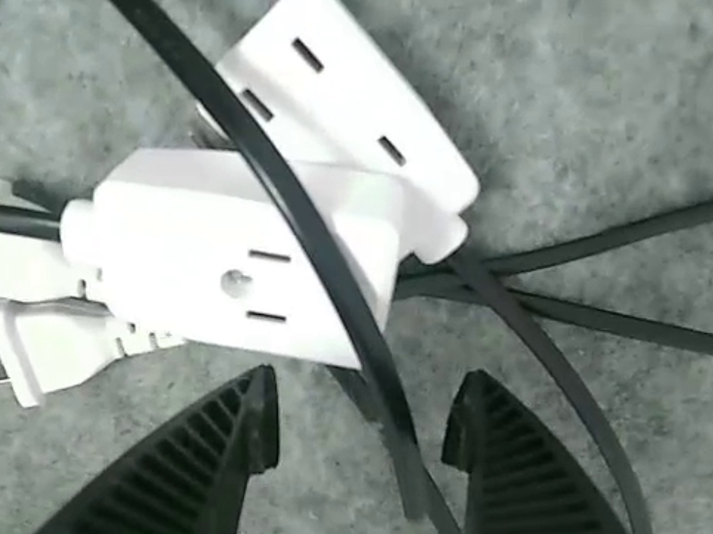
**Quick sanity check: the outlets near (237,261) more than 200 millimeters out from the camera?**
No.

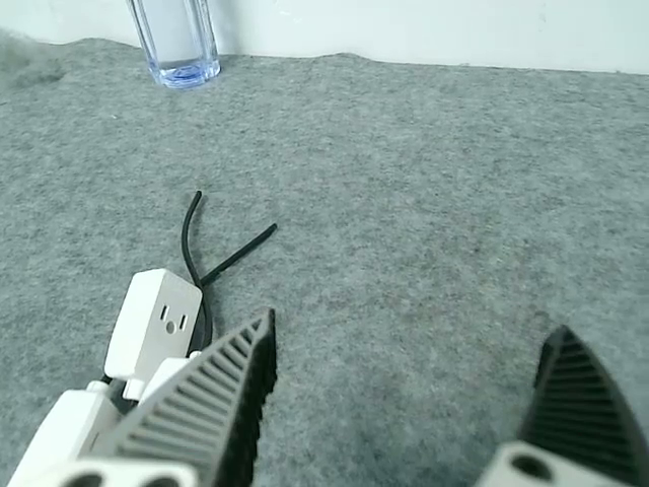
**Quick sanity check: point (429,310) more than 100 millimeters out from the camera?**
Yes.

